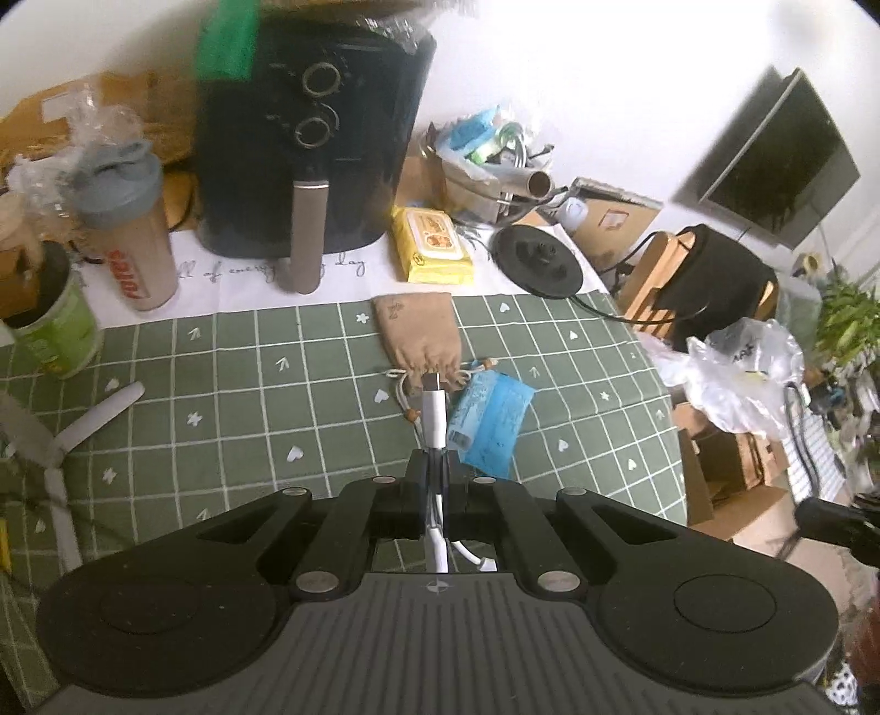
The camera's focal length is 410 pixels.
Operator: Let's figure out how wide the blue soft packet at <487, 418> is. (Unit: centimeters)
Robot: 7.3 centimeters
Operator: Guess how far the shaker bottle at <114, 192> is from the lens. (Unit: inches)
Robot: 9.3 inches
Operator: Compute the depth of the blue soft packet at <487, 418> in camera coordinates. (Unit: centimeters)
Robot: 42.3 centimeters
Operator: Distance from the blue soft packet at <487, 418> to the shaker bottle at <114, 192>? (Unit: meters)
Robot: 0.419 meters
